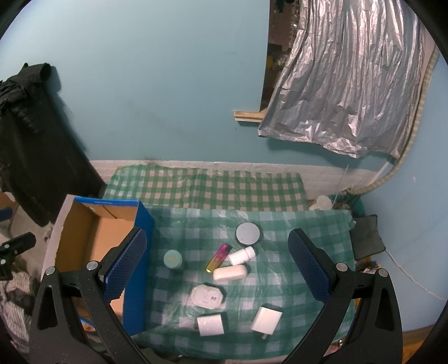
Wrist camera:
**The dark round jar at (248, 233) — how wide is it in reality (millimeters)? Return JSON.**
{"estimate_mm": 59}

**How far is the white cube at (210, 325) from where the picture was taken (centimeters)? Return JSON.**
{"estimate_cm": 26}

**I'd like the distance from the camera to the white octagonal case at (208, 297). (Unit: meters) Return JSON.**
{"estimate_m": 0.30}

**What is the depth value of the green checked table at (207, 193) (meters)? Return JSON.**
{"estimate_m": 0.86}

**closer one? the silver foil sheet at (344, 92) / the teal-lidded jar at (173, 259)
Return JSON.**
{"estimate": "teal-lidded jar"}

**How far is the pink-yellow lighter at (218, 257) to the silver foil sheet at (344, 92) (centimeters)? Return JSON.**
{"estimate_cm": 72}

